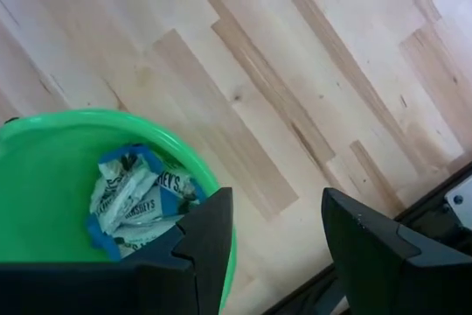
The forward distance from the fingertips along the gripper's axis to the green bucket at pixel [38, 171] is 8.9 cm.
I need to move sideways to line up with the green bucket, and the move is 16.7 cm left.
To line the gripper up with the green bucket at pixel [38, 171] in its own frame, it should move 16.7 cm left and 2.5 cm down.
